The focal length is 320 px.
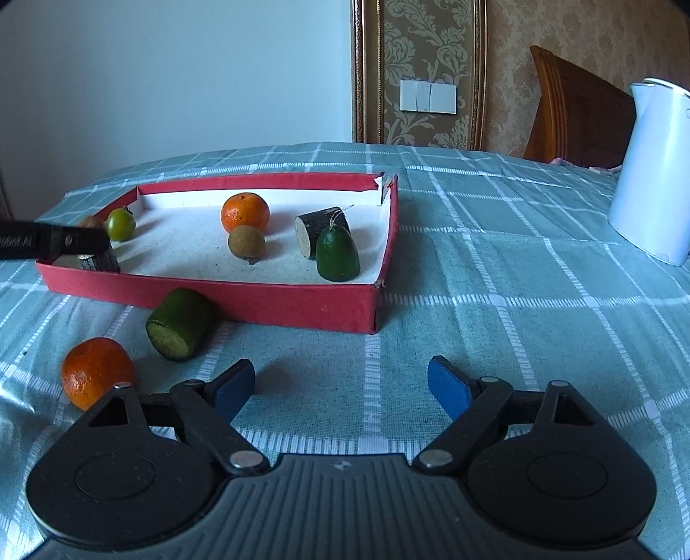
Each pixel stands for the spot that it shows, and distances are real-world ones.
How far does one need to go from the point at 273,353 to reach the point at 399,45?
0.832 metres

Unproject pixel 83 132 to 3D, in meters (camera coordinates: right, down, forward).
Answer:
(-0.765, -0.460, 0.642)

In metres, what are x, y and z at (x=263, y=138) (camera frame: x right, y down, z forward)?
(-0.215, -0.410, 0.807)

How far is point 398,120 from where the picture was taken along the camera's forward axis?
77.1 cm

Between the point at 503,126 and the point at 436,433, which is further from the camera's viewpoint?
the point at 503,126

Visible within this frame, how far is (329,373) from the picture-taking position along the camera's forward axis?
0.525 ft

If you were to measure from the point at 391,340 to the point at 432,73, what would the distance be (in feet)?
2.731

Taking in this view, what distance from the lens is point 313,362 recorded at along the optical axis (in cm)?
16.6

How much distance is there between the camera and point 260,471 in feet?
0.177

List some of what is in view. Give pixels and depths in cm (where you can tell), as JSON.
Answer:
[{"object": "white kettle", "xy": [656, 172]}, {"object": "orange", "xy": [96, 371], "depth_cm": 12.0}, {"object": "checked tablecloth", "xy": [518, 280], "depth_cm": 22.3}]

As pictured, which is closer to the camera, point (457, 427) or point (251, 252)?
point (457, 427)

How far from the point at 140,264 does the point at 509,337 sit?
29.2 cm

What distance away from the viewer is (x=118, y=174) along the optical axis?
56.6 cm

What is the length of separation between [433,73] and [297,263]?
30.71 inches

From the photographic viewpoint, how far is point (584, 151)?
2.746ft

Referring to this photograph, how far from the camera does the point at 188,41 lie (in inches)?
23.33

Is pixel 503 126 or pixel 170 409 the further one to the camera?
pixel 503 126

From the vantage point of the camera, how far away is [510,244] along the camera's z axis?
0.881 feet
